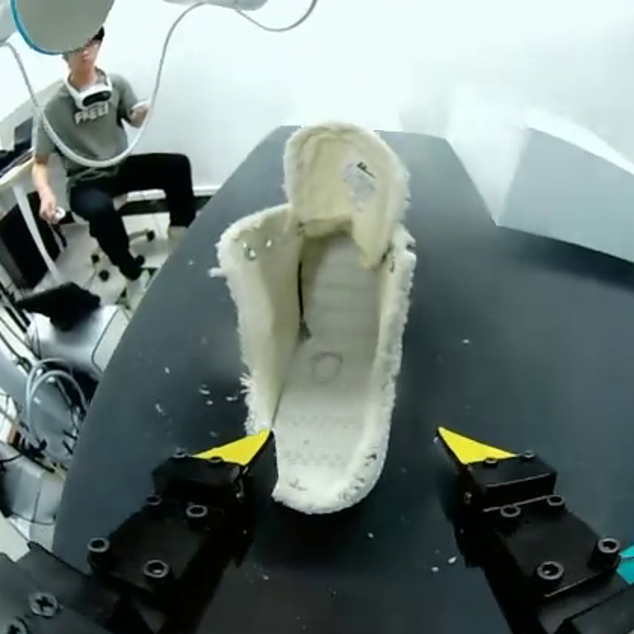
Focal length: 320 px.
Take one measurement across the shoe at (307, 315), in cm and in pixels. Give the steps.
Physical size ≈ 8.6 cm
Endpoints: (235, 305), (404, 330)
Size in pixels = √((404 - 235)² + (330 - 305)²) = 171 px
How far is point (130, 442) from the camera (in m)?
0.166
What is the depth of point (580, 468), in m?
0.176
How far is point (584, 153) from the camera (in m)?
0.274
